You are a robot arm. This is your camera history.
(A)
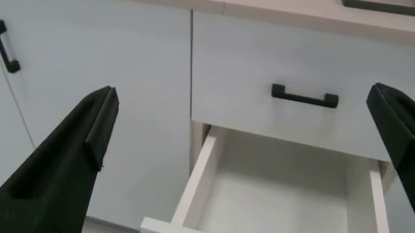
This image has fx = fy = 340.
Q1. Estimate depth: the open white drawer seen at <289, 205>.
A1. 27.3 inches

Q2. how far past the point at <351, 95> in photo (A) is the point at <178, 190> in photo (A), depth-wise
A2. 9.4 inches

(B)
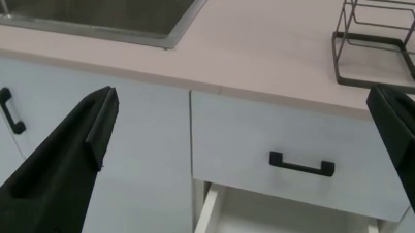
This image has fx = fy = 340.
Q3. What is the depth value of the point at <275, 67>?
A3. 20.1 inches

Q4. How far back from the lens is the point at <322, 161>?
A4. 20.9 inches

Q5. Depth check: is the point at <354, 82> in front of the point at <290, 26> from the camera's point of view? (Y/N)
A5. Y

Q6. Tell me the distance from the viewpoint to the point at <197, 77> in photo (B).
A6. 19.1 inches

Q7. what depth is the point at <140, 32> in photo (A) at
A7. 21.0 inches

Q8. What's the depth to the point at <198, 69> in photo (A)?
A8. 21.6 inches

